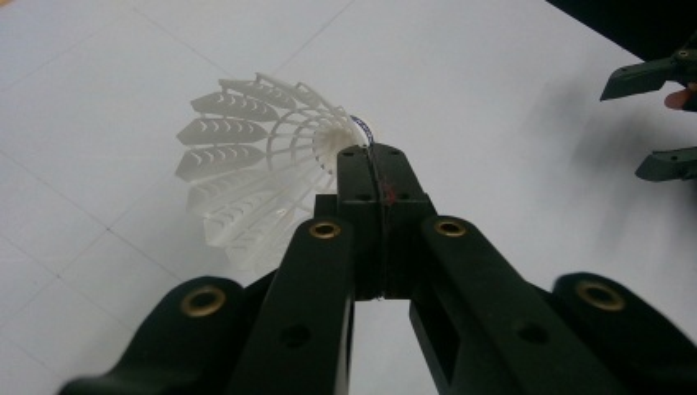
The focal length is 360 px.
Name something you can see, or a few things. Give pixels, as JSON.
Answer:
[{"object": "held shuttlecock", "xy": [253, 176]}]

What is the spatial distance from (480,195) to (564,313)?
0.20 m

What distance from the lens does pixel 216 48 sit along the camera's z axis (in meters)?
0.25

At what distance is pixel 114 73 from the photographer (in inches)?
8.74

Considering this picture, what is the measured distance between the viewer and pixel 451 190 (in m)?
0.24

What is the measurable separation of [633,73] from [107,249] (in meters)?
0.34

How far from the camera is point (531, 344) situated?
0.05m

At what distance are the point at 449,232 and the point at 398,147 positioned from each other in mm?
174

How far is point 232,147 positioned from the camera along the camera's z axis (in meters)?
0.17

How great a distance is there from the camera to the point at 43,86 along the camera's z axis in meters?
0.21

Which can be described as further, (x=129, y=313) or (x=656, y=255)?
(x=656, y=255)

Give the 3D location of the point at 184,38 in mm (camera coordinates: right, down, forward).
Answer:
(-113, -109, 244)

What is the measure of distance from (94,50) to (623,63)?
17.37 inches

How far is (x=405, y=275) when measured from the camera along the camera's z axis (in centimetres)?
9.0

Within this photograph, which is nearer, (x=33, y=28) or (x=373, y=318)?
(x=373, y=318)

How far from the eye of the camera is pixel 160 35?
0.24m

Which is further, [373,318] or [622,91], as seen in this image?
[622,91]

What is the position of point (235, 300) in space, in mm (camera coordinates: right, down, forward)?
(-19, 18, 61)
